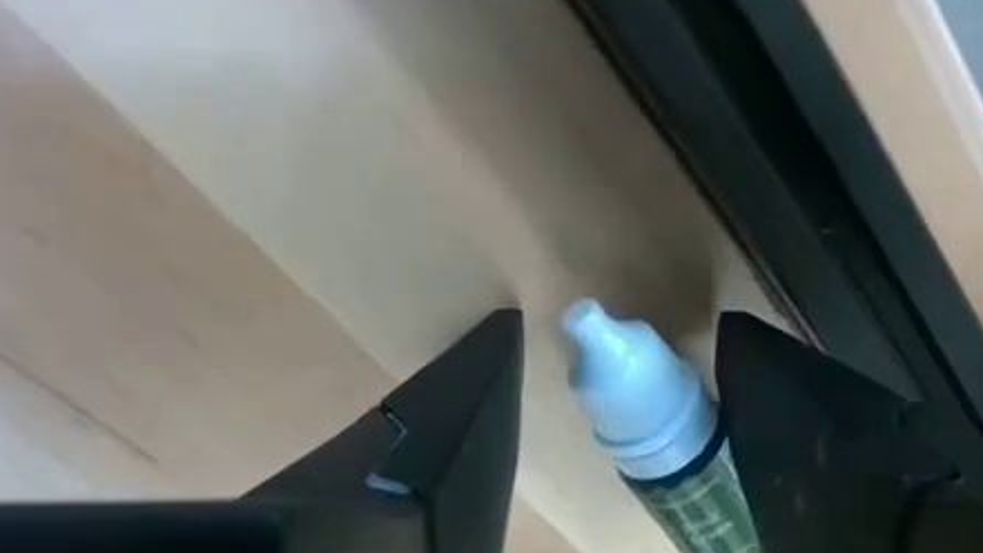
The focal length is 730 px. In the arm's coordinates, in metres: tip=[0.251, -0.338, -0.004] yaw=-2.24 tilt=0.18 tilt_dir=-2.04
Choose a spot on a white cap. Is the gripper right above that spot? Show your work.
White cap: at (640, 389)
Where the gripper would land: (636, 356)
Error right in the picture ≈ -0.002 m
Error up in the picture ≈ 0.000 m
Picture right, in the arm's axes = (cos(yaw), sin(yaw)) = (cos(-2.24), sin(-2.24)) = (-0.620, -0.784)
Picture up, in the arm's axes = (-sin(yaw), cos(yaw)) = (0.784, -0.620)
Move = error right × picture right + error up × picture up = -0.002 × (-0.620, -0.784) + 0.000 × (0.784, -0.620) = (0.001, 0.002) m
Goal = tip + move = (0.251, -0.338) + (0.001, 0.002) = (0.252, -0.336) m
Length of the move = √(0.001² + 0.002²) = 0.002 m
Lined up (within 0.02 m)? 0.002 < 0.02, so yes
